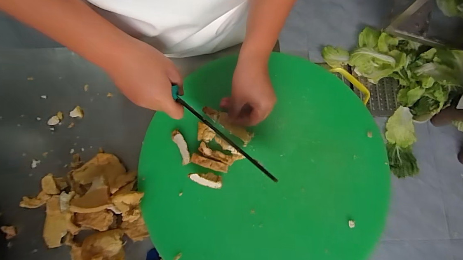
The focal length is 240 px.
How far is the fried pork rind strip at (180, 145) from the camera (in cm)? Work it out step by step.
Edge pixels: (174, 130), (189, 163)
Physical size ≈ 5.9 cm
Apparent size = √((189 − 174)² + (163 − 130)²) = 36 px
Distance = focal length × physical size ÷ apparent size = 240 × 5.9 ÷ 36 = 39.3 cm
